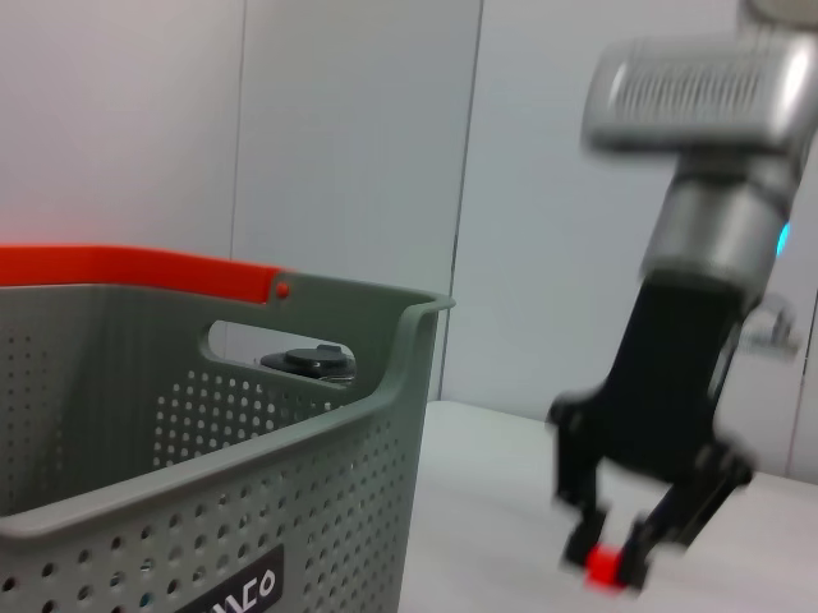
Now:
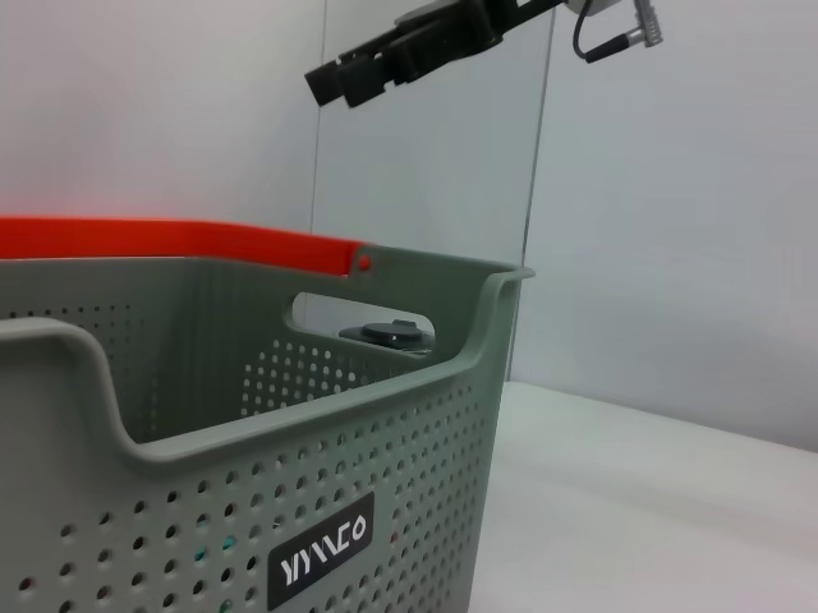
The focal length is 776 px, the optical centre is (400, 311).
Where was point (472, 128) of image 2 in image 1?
[398, 148]
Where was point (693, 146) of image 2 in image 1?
[614, 167]
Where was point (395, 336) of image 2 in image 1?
[319, 363]
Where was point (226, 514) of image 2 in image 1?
[112, 583]
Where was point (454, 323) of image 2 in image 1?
[373, 356]
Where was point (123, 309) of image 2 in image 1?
[23, 342]
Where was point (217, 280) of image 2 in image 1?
[128, 308]
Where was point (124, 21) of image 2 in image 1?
[24, 37]
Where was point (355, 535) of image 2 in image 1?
[263, 591]
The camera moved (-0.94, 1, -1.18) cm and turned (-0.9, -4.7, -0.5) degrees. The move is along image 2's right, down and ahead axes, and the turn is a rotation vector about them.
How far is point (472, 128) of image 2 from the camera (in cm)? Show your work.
Match in image 1: (398, 148)
Lens distortion: small
With the camera's turn undone = (398, 148) rotated by (0.9, 4.7, 0.5) degrees = (463, 135)
Disparity in x = 463 - 472 = -9 px, too small to triangulate
Depth by eye ≈ 79.4 cm
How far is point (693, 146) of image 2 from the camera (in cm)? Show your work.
Match in image 1: (614, 167)
Lens distortion: small
With the camera's turn undone = (614, 167) rotated by (0.9, 4.7, 0.5) degrees = (686, 153)
Disparity in x = 686 - 693 = -7 px, too small to triangulate
Depth by eye ≈ 83.9 cm
